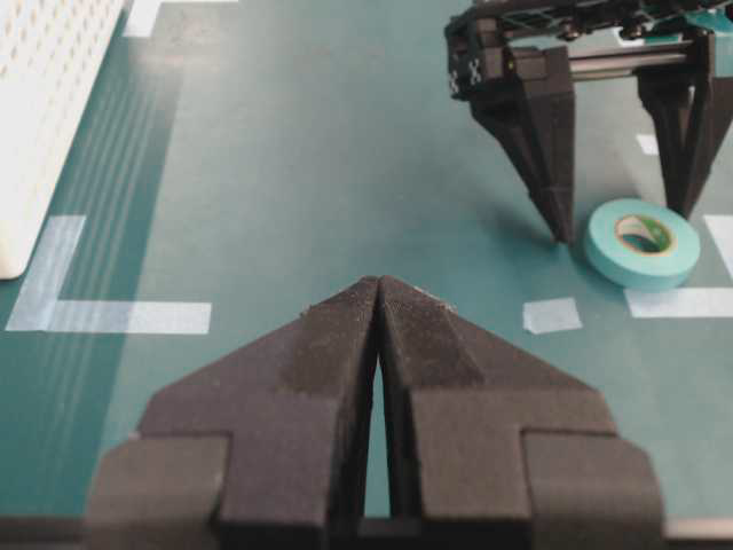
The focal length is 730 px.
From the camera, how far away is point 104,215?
0.357 m

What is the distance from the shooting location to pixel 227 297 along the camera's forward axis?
0.327 metres

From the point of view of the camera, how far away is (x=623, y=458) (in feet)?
0.226

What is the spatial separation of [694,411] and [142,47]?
374 mm

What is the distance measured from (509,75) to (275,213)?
0.130 m

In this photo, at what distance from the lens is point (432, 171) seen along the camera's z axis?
1.282 ft

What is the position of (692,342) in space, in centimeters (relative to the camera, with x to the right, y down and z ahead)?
(15.0, 3.2, 32.2)

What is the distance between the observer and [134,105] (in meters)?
0.418

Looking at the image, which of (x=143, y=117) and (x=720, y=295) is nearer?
(x=720, y=295)

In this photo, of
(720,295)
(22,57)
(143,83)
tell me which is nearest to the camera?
(22,57)

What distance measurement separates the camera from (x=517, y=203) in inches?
14.85

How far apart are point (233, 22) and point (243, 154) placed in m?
0.137

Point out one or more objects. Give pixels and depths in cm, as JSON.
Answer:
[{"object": "tape", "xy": [640, 242], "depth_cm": 36.2}]

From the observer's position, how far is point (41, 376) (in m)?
0.294

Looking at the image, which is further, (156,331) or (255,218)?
(255,218)

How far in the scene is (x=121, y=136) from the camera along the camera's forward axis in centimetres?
39.8

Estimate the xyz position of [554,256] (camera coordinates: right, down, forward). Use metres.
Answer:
(0.098, -0.007, 0.353)

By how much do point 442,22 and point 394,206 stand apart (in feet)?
0.620
